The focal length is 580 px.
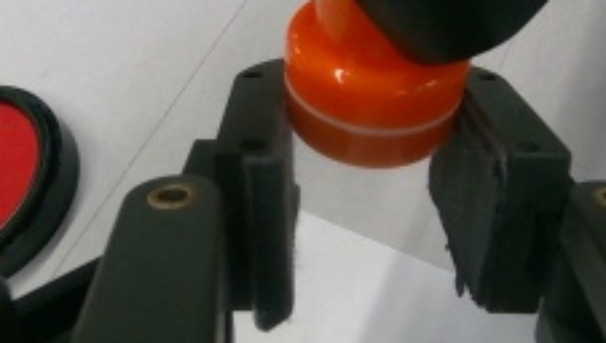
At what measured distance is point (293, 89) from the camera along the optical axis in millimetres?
89

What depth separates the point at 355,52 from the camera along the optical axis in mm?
81

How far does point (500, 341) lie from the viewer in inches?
5.43

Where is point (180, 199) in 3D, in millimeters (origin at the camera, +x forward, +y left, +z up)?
(80, 16, -4)

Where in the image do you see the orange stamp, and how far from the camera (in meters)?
(374, 108), 0.084 meters

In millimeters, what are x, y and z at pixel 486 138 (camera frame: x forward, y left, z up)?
(89, -29, 5)

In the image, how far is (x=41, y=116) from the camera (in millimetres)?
181

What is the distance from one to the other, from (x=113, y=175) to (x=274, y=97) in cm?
10.1

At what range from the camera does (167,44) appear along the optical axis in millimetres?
203

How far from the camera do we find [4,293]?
0.203 ft

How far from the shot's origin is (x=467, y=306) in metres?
0.143

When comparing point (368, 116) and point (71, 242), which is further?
point (71, 242)

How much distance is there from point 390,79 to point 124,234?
4.1 cm

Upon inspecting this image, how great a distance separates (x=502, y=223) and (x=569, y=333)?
0.018m

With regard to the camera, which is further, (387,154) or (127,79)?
(127,79)

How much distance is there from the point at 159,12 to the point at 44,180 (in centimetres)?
7.6

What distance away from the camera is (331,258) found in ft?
0.511
